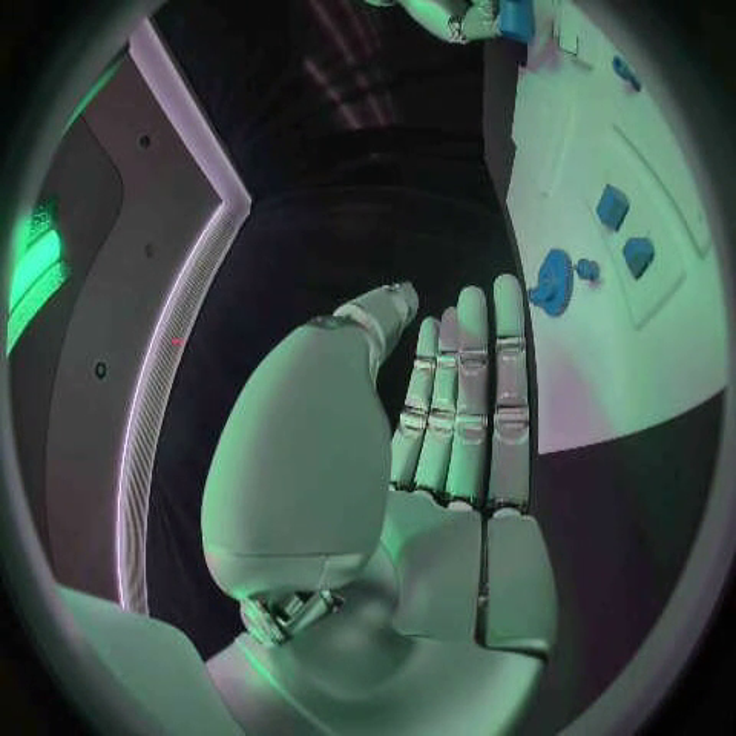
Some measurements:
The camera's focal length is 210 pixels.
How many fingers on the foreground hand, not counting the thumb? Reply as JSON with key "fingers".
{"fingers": 4}

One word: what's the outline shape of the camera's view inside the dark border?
Round

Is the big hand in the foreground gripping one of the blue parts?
No, the foreground hand is empty.

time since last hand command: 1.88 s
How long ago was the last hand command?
1.88 s ago

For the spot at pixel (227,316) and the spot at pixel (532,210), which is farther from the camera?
spot at pixel (227,316)

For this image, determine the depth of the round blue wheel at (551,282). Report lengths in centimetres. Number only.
16.8

